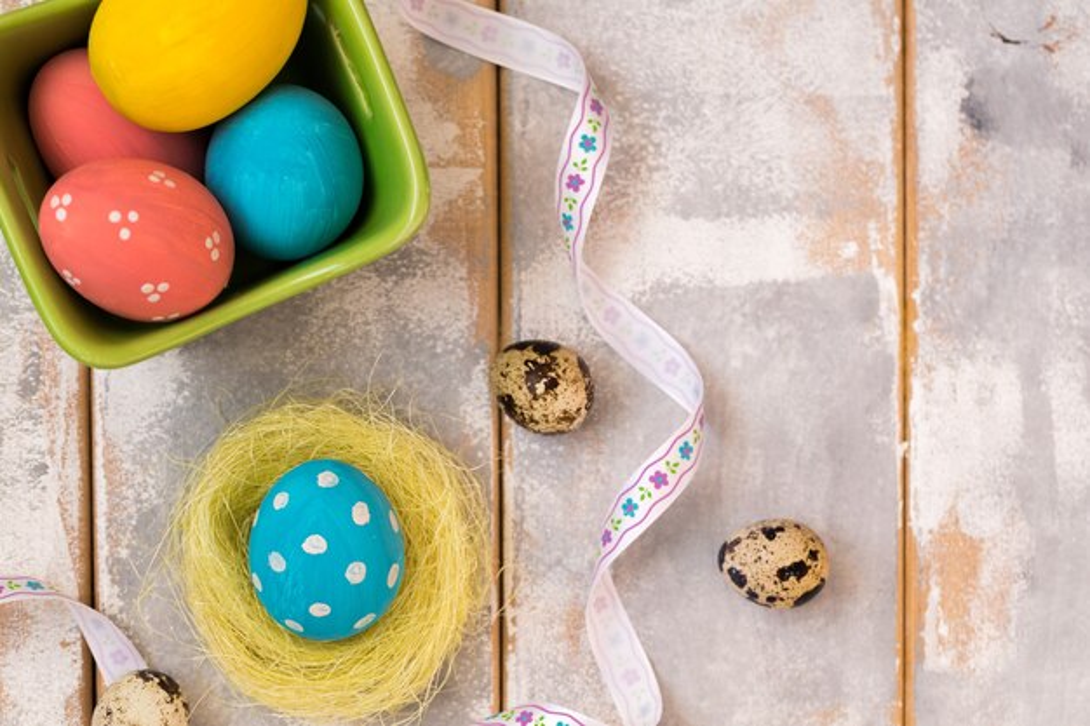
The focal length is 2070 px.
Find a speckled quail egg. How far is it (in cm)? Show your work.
Pixel: (775, 563)
Endpoints: (719, 556), (827, 570)
Apparent size = sqrt((827 - 719)**2 + (570 - 556)**2) = 109 px
Actual size ~ 3.4 cm
Depth = focal length * actual size / apparent size = 2070 * 3.4 / 109 = 64.6 cm
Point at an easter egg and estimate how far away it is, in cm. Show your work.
Pixel: (138, 239)
Endpoints: (42, 202), (230, 274)
Apparent size = sqrt((230 - 42)**2 + (274 - 202)**2) = 201 px
Actual size ~ 5.6 cm
Depth = focal length * actual size / apparent size = 2070 * 5.6 / 201 = 57.7 cm
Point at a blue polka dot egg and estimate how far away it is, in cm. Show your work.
Pixel: (326, 551)
Endpoints: (322, 460), (329, 639)
Apparent size = sqrt((329 - 322)**2 + (639 - 460)**2) = 179 px
Actual size ~ 5.3 cm
Depth = focal length * actual size / apparent size = 2070 * 5.3 / 179 = 61.3 cm
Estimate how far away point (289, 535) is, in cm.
60.9
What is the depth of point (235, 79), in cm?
58.5
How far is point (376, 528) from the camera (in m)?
0.617
